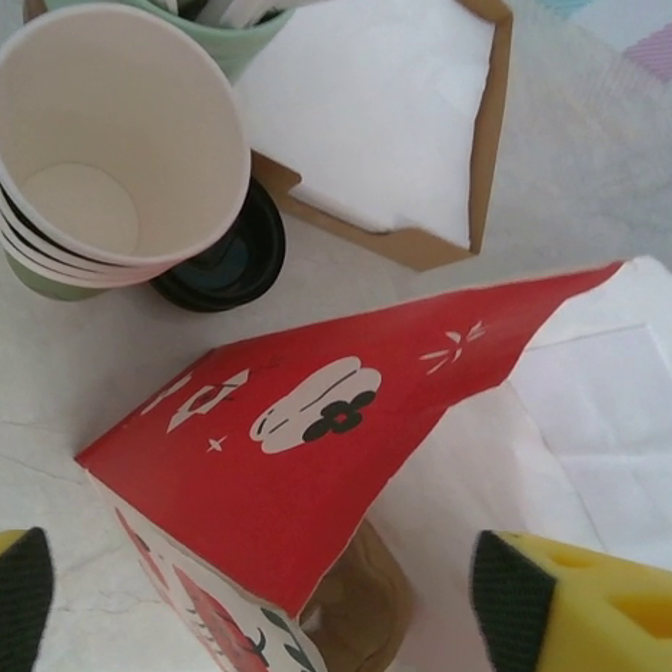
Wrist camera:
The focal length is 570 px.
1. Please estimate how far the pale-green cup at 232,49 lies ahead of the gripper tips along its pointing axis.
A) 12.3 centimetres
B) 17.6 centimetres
B)
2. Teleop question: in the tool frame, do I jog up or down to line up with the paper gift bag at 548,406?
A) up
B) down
B)
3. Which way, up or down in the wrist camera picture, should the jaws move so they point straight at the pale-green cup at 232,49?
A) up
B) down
A)
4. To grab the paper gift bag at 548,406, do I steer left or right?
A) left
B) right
B)
